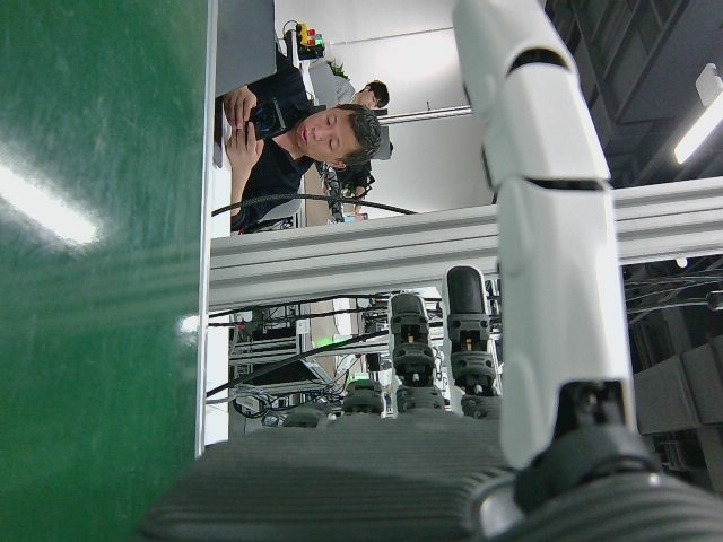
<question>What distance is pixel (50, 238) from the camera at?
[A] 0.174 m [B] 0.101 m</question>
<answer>A</answer>
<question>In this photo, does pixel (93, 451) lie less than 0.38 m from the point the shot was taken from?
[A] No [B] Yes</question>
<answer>B</answer>
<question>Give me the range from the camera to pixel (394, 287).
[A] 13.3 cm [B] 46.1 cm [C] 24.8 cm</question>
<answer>B</answer>
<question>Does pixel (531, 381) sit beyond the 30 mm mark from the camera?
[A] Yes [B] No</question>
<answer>A</answer>
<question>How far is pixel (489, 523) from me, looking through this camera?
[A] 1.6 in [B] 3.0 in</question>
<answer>B</answer>
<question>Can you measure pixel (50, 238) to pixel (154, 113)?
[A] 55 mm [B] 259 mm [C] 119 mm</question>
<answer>C</answer>
